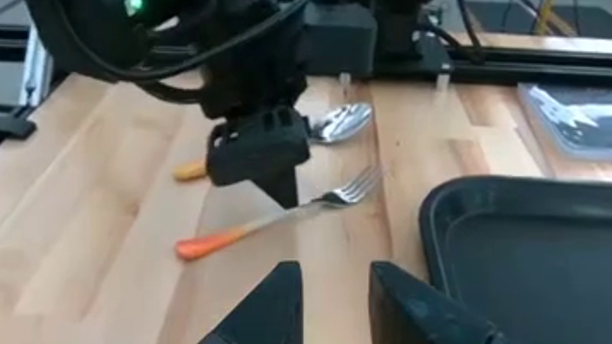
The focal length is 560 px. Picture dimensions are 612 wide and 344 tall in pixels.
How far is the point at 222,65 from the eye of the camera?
316 mm

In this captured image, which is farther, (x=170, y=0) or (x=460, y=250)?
(x=460, y=250)

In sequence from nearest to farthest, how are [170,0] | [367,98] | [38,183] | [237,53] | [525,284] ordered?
[170,0]
[237,53]
[525,284]
[38,183]
[367,98]

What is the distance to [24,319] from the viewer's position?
31.3 centimetres

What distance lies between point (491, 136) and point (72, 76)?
440 millimetres

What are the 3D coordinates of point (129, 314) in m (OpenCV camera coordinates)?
(-0.103, 0.083, 0.319)

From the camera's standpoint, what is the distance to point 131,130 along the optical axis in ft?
1.65

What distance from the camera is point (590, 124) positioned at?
538 mm

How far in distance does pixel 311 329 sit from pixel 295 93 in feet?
0.46

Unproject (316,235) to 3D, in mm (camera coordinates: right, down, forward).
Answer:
(7, 44, 389)

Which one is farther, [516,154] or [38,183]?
[516,154]

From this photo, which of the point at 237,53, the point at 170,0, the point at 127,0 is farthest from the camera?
the point at 237,53

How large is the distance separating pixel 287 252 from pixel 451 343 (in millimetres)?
304

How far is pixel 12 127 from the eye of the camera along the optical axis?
0.49 m

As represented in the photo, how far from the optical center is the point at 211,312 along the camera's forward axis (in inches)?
12.76

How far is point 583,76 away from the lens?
622 mm

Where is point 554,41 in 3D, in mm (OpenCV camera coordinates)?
(326, -171, 740)

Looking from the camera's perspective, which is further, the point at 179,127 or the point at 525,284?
the point at 179,127

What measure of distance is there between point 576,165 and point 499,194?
0.363ft

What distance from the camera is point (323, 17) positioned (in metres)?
0.34

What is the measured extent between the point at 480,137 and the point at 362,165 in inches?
5.02

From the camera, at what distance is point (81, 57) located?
0.26m

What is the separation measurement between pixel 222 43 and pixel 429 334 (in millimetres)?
255
